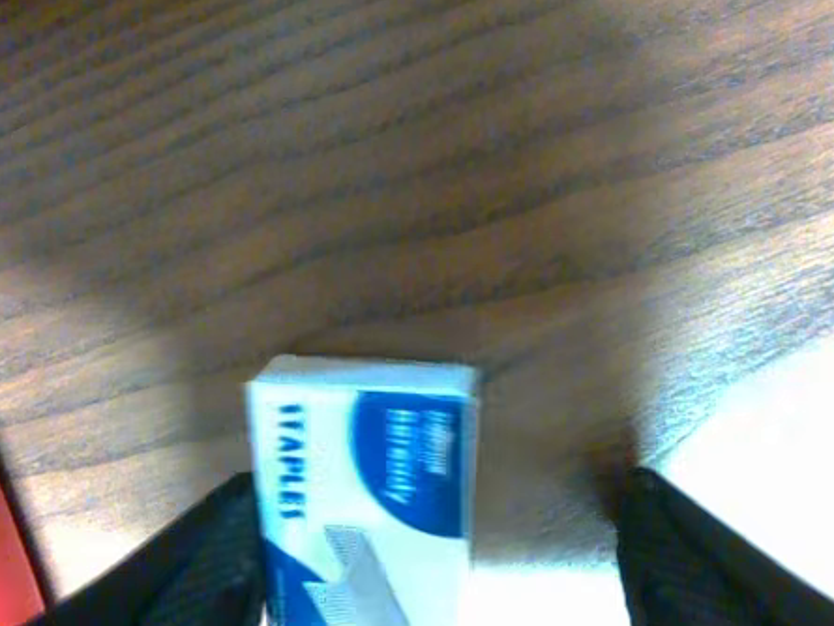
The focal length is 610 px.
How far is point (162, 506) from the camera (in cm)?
10.3
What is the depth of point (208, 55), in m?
0.09
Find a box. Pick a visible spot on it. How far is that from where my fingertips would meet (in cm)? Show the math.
Where the fingertips would meet: pixel (439, 520), depth ≈ 9.5 cm
Box: pixel (360, 422), depth ≈ 7.6 cm
Ahead = object depth − fingertip depth = 7.6 − 9.5 = -1.9 cm
Right of the fingertips ≈ -1.0 cm
Down from the fingertips ≈ -1.9 cm
Straight-line distance = √(ahead² + right² + down²) = √((-1.9)² + (-1.0)² + (-1.9)²) = 2.9 cm
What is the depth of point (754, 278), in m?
0.09
